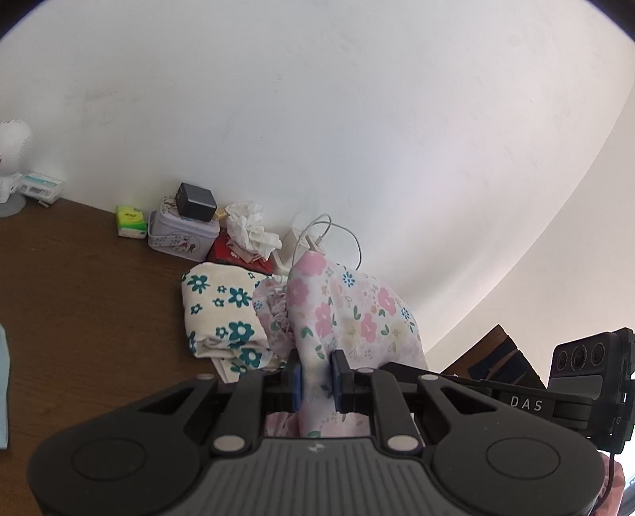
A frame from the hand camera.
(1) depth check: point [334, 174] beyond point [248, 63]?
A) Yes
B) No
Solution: A) Yes
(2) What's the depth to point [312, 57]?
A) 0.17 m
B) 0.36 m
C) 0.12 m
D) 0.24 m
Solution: B) 0.36 m
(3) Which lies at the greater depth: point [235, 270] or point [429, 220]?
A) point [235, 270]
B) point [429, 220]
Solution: B) point [429, 220]
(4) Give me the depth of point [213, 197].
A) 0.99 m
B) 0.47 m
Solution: B) 0.47 m
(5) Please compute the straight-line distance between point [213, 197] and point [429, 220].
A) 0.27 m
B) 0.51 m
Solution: B) 0.51 m
